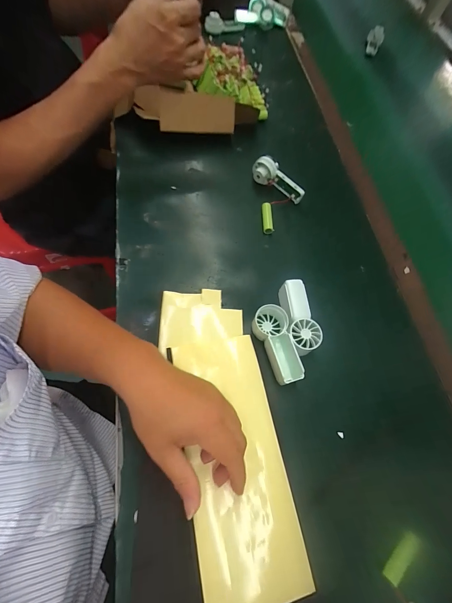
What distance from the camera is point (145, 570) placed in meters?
0.28

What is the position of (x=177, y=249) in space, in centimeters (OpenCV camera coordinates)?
(-7.0, -7.6, 40.2)

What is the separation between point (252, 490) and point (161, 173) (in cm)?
46.0

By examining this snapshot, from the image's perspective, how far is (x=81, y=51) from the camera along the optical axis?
602 millimetres

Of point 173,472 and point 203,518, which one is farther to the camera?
point 203,518

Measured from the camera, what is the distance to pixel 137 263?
38.6cm

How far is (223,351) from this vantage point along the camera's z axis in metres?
0.34

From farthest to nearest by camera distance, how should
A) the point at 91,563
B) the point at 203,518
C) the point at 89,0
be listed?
the point at 89,0 > the point at 91,563 > the point at 203,518

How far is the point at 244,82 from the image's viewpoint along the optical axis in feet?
1.69

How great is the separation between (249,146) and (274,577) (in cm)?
58.0

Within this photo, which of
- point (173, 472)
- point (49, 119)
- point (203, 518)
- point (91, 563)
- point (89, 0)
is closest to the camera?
point (173, 472)

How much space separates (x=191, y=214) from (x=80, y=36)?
1.610 ft

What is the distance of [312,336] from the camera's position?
330 mm

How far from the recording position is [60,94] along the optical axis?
0.38 m

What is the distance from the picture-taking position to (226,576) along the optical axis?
25.4cm

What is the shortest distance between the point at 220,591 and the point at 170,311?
0.27 metres

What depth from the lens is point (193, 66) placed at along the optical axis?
435 mm

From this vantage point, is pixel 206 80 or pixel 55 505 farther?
pixel 206 80

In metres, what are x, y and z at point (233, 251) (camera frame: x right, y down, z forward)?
(0.011, -0.073, 0.407)

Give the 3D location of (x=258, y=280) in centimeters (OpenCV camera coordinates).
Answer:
(4.6, -3.0, 39.7)

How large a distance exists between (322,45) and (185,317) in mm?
831

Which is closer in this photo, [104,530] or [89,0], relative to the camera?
[104,530]

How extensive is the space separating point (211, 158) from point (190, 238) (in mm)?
172
